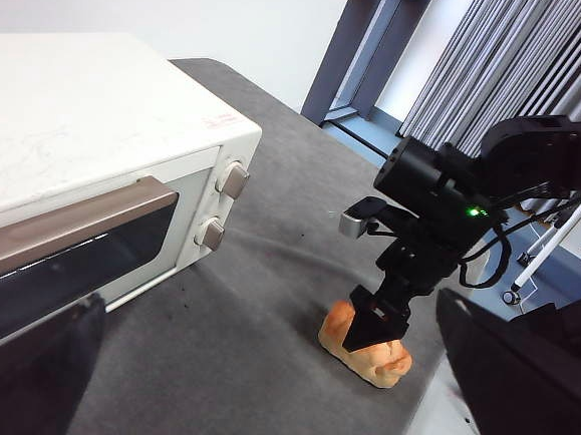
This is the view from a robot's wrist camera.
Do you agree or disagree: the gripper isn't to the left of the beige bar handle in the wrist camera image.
agree
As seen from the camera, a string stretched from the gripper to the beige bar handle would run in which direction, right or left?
left
